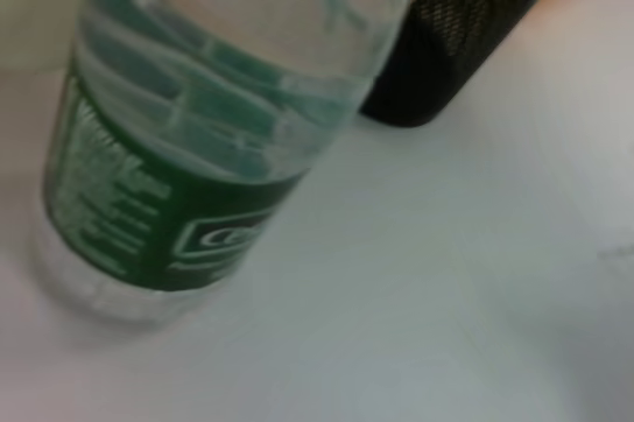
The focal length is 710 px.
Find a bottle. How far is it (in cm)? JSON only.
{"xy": [174, 152], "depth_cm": 14.3}
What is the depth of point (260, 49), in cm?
12.8
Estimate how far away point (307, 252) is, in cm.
25.7
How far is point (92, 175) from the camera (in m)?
0.159
